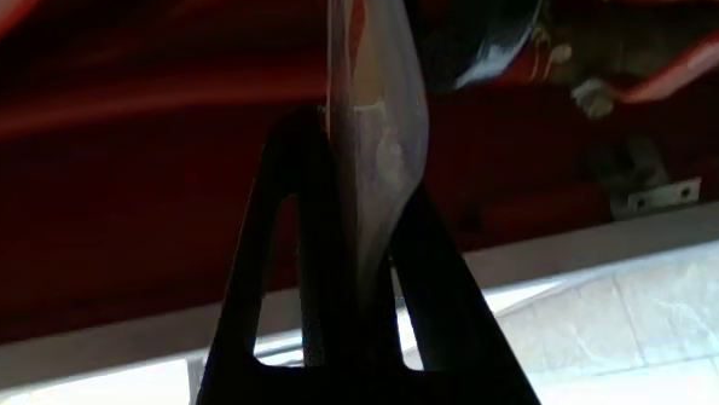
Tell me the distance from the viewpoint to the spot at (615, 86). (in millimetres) 328 millimetres
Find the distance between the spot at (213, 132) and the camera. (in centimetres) 36.9 centimetres
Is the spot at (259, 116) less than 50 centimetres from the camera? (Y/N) Y
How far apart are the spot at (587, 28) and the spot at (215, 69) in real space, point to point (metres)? 0.159 metres
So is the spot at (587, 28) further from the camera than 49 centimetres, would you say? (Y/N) N
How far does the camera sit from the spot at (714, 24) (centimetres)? 28.3 centimetres
